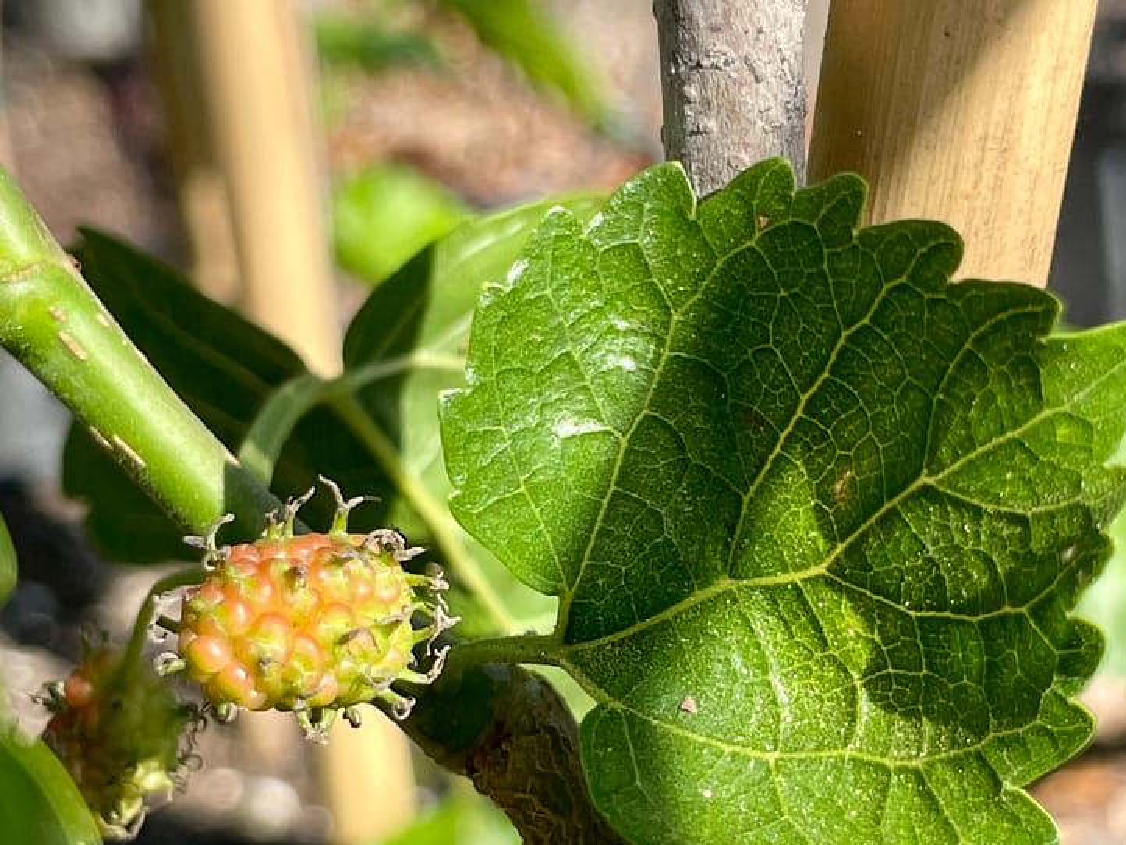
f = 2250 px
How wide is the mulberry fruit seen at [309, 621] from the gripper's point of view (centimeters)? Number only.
1.2
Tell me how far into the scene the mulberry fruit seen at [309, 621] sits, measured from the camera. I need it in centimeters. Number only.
11.5
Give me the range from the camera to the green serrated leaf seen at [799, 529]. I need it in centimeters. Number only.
11.9
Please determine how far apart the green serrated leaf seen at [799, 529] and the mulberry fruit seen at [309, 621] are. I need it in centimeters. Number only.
2.6
